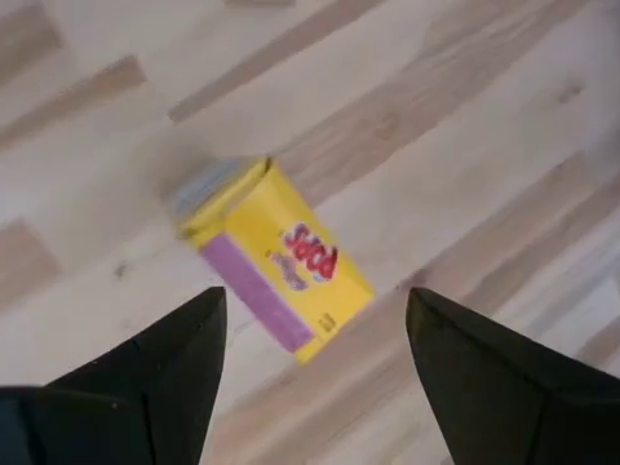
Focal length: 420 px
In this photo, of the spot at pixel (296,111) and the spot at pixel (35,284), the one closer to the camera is the spot at pixel (35,284).
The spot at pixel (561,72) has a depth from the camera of 0.338 metres.
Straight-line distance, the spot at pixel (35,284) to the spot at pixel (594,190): 0.429 metres.
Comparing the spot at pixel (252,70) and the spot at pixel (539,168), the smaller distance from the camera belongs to the spot at pixel (252,70).
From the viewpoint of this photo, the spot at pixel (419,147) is 0.301 metres away.
